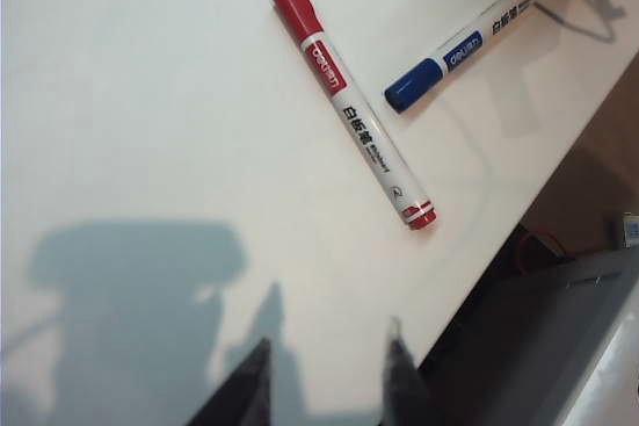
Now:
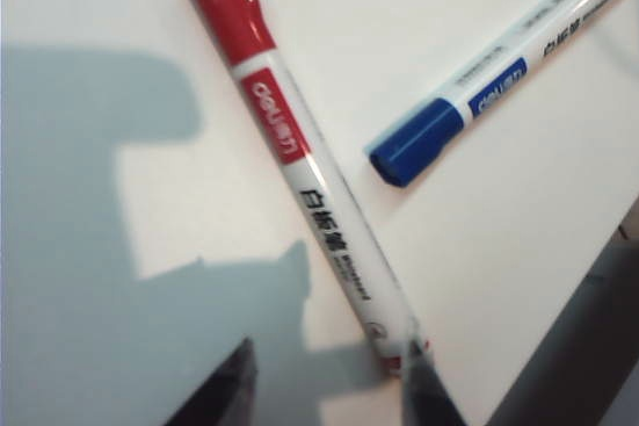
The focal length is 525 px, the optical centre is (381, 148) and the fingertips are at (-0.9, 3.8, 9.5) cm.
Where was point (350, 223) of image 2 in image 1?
[373, 127]
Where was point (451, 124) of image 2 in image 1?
[433, 72]
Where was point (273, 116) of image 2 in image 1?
[324, 66]
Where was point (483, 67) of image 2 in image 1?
[454, 39]
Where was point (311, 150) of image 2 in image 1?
[347, 85]
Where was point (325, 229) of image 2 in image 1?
[358, 130]
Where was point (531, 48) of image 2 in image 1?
[484, 25]
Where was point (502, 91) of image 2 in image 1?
[467, 51]
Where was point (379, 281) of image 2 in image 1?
[395, 161]
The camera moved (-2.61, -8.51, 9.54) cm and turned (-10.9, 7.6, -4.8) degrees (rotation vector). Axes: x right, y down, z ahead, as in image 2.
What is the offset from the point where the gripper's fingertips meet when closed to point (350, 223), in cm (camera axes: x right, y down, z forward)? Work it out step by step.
In image 1: (373, 127)
Lens distortion: small
With the camera's turn undone = (373, 127) rotated by (10.9, -7.6, 4.8) degrees = (308, 21)
Shift in y = 21 - 223 = -202 px
Pixels from centre = 21 - 148 = -127 px
Depth = (focal length * move down - pixels from centre * move ahead) / shift = (525 * (-8.51) - (-127) * 9.54) / (-202) = (-4467.75 - (-1211.58)) / (-202) = -3256.17 / (-202) = 16.1 cm
Right of the camera = (x - centre x) * depth / focal length = (350 - 381) * 16.1 / 525 = -1.0 cm
Down from the camera = (y - centre y) * depth / focal length = (223 - 148) * 16.1 / 525 = 2.3 cm
From the fingertips = (right, down, depth) - fingertips = (-1.0, 2.3, 16.1) - (-0.9, 3.8, 9.5) = (-0.1, -1.5, 6.6) cm
Between the fingers? no
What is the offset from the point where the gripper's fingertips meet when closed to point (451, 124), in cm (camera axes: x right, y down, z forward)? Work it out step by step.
In image 1: (433, 72)
Lens distortion: small
With the camera's turn undone = (433, 72) rotated by (10.9, -7.6, 4.8) degrees = (375, -32)
Shift in y = -32 - 124 = -156 px
Pixels from centre = -32 - 148 = -180 px
Depth = (focal length * move down - pixels from centre * move ahead) / shift = (525 * (-8.51) - (-180) * 9.54) / (-156) = (-4467.75 - (-1717.2)) / (-156) = -2750.55 / (-156) = 17.6 cm
Right of the camera = (x - centre x) * depth / focal length = (451 - 381) * 17.6 / 525 = 2.3 cm
Down from the camera = (y - centre y) * depth / focal length = (124 - 148) * 17.6 / 525 = -0.8 cm
From the fingertips = (right, down, depth) - fingertips = (2.3, -0.8, 17.6) - (-0.9, 3.8, 9.5) = (3.2, -4.6, 8.1) cm
Between the fingers? no
